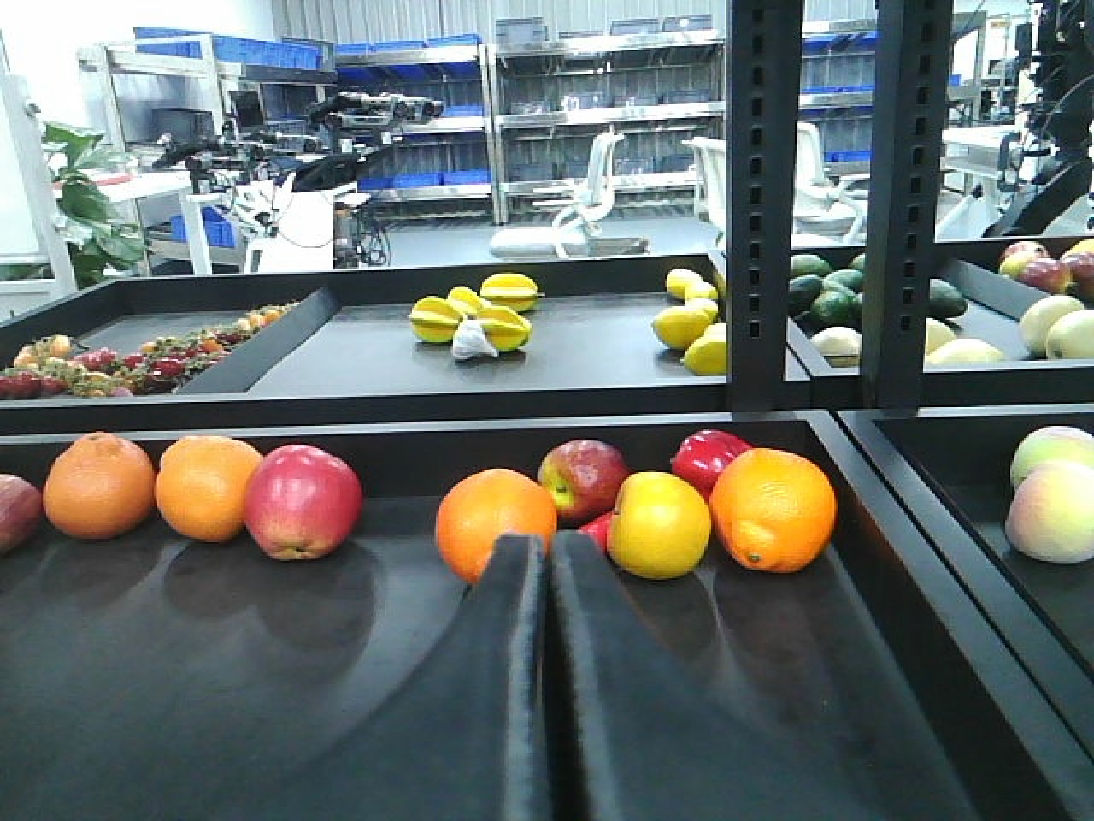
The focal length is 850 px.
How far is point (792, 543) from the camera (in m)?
0.62
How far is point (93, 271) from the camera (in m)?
2.31
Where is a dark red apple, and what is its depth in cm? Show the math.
Position in the image: (305, 496)
Edges: (274, 558), (327, 453)
Size in the image = √((327 - 274)² + (558 - 453)²) = 118 px
Actual size ≈ 9.5 cm
Depth = focal length · actual size / size in the image = 850 · 9.5 / 118 = 68.4 cm
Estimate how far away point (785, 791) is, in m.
0.06
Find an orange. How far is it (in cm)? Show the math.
Position in the image: (773, 500)
Edges: (711, 510), (835, 510)
Size in the image = 835 - 711 = 124 px
Actual size ≈ 9.0 cm
Depth = focal length · actual size / size in the image = 850 · 9.0 / 124 = 61.7 cm
